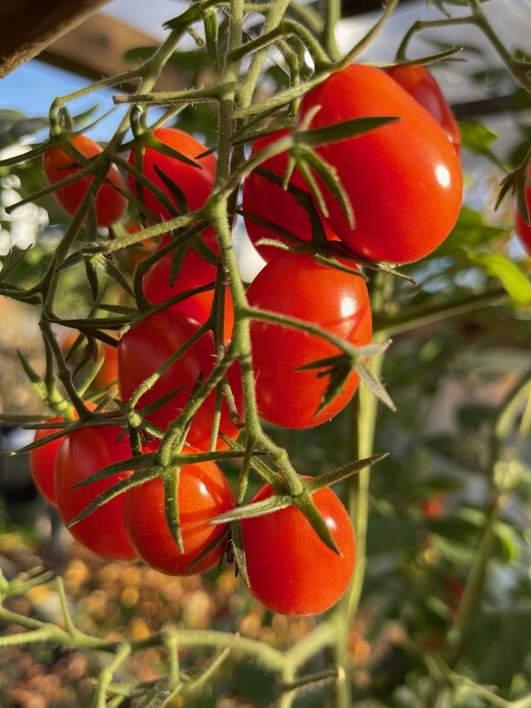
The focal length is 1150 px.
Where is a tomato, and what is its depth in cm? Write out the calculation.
Position in the image: (386, 167)
Edges: (347, 66), (423, 256)
Span in pixels = √((423 - 347)² + (256 - 66)²) = 205 px
True span ≈ 4.0 cm
Depth = focal length × true span / span in pixels = 1150 × 4.0 / 205 = 22.4 cm
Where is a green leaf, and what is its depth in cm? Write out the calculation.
Position in the image: (504, 275)
Edges: (468, 253), (530, 296)
Span in pixels = √((530 - 468)² + (296 - 253)²) = 75 px
True span ≈ 2.3 cm
Depth = focal length × true span / span in pixels = 1150 × 2.3 / 75 = 35.3 cm
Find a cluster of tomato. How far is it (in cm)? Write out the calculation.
Position in the image: (285, 355)
Edges: (150, 563), (375, 68)
Span in pixels = √((375 - 150)² + (563 - 68)²) = 544 px
True span ≈ 11.1 cm
Depth = focal length × true span / span in pixels = 1150 × 11.1 / 544 = 23.5 cm
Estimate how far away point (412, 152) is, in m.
0.228
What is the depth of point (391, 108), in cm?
22.7
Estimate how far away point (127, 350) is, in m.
0.241
